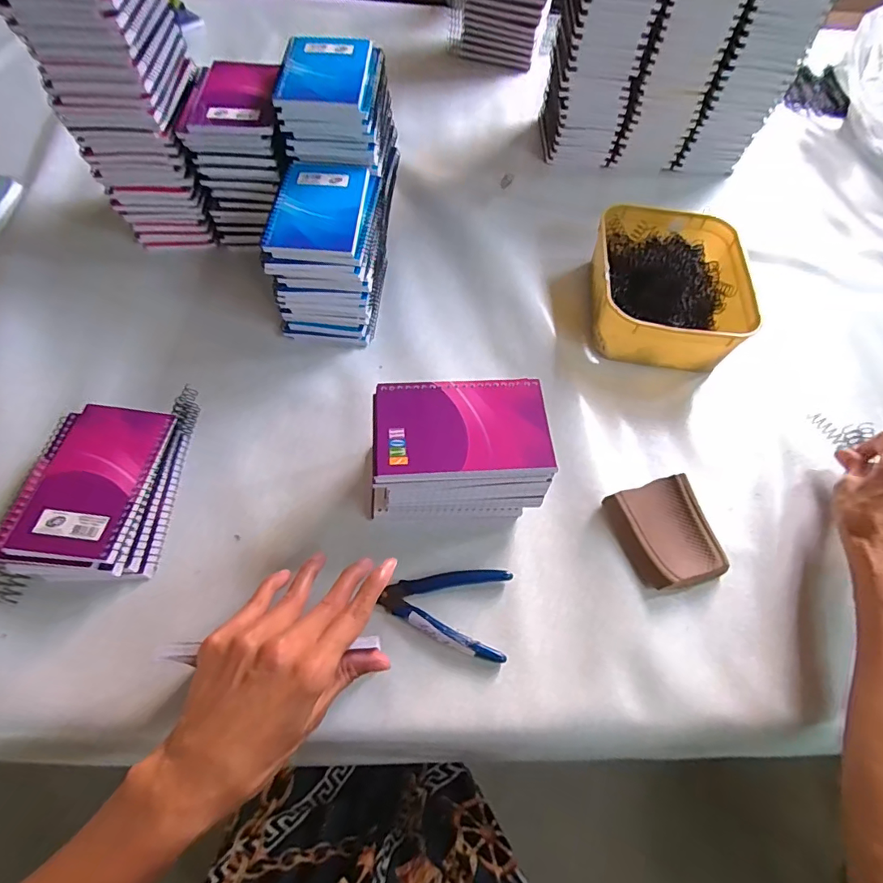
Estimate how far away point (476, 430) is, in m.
0.354
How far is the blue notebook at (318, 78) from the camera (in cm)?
47.2
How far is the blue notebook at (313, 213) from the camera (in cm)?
45.3
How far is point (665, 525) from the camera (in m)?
0.395
